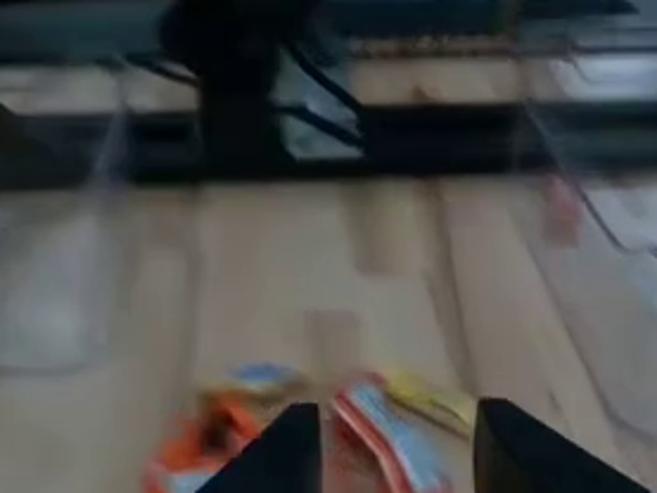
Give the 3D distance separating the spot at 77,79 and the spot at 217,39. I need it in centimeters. 22.7cm.
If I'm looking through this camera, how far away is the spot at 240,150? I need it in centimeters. 53.5cm.
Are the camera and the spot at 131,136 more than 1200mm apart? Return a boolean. False
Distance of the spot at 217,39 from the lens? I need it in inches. 18.8in.
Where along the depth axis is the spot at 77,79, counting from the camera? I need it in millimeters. 652mm.
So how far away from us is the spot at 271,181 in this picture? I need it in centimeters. 54.1cm.
